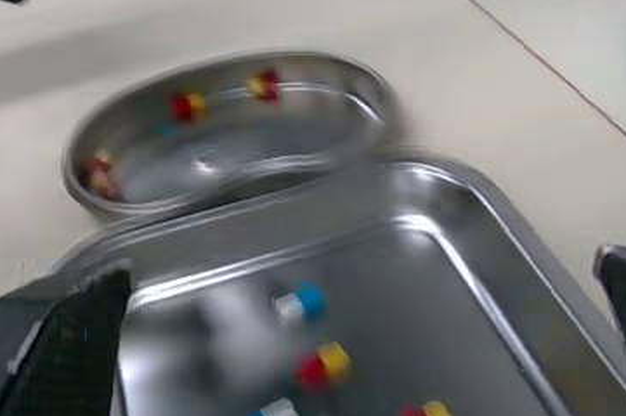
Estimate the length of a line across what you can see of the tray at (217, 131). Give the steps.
Physical span ≈ 17.9 cm
Edges: (63, 171), (388, 89)
Span in pixels = √((388 - 63)² + (171 - 89)²) = 335 px
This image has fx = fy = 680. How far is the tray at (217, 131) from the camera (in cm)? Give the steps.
Depth = focal length × physical span / span in pixels = 680 × 17.9 / 335 = 36.3 cm
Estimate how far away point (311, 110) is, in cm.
39.7
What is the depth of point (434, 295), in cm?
29.5
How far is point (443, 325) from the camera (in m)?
0.284
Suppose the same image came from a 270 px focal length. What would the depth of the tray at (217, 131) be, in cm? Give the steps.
Depth = focal length × physical span / span in pixels = 270 × 17.9 / 335 = 14.4 cm
